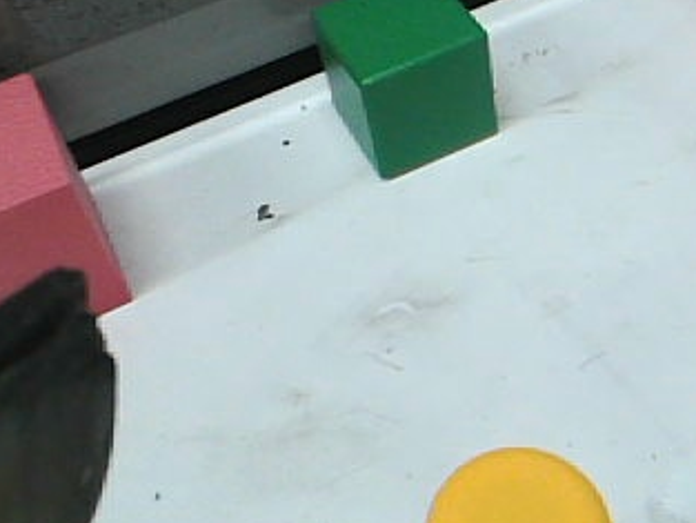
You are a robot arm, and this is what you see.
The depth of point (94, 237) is 35.2cm.
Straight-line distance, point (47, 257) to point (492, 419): 14.5cm.
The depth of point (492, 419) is 32.7cm.
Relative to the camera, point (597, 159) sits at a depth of 38.2cm.
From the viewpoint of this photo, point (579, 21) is 43.0cm away.
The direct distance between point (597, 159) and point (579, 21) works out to 7.8cm.
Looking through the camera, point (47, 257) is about 35.0cm away.
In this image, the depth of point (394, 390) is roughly 34.0cm.
